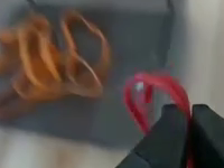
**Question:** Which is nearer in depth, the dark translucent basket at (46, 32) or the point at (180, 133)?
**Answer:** the point at (180, 133)

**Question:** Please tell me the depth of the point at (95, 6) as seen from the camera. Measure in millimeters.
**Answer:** approximately 330 mm

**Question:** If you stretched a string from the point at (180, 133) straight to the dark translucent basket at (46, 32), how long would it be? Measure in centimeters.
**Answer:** approximately 26.3 cm

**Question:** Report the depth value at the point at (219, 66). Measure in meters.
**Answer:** approximately 0.284 m

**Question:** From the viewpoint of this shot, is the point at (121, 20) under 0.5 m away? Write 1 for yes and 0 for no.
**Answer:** 1

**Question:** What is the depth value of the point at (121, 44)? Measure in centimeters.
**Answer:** approximately 31.5 cm

